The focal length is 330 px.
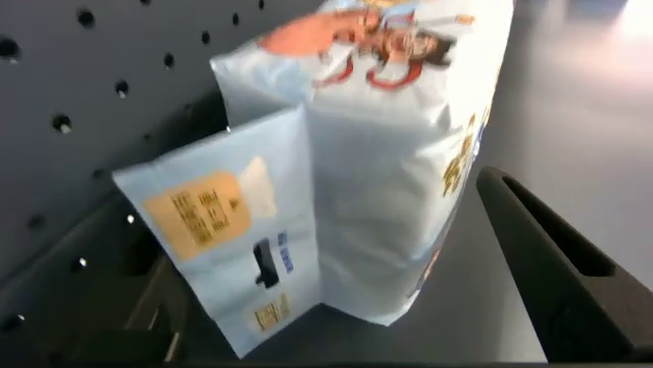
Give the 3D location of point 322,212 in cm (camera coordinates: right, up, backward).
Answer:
(-0.1, -0.7, -10.5)

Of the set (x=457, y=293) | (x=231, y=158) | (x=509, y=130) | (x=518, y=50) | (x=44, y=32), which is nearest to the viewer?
(x=231, y=158)

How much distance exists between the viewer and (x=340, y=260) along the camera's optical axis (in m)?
0.121

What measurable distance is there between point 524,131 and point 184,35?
0.227m

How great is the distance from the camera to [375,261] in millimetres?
114

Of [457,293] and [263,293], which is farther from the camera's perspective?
[457,293]

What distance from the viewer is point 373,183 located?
9.0cm

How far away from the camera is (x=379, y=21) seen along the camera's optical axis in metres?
0.112

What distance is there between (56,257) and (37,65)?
0.219 feet

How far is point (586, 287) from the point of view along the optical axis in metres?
0.074

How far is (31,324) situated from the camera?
0.120 metres

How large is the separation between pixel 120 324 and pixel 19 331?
8.8 centimetres

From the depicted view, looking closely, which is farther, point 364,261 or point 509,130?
point 509,130

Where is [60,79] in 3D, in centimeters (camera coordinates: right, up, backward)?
(-8.7, 3.7, -10.9)

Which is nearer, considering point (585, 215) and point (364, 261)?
point (364, 261)

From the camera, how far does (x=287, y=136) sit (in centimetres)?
8.4

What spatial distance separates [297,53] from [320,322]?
11.3cm

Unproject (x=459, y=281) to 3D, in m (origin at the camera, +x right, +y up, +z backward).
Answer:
(0.065, -0.045, -0.162)

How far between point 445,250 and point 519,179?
0.075 metres

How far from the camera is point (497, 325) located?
0.145m

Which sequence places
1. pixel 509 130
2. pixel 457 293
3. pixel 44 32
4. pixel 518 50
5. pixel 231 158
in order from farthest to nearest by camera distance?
pixel 518 50, pixel 509 130, pixel 457 293, pixel 44 32, pixel 231 158

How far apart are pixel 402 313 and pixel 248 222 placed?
0.086m

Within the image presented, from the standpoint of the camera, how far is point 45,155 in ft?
0.363
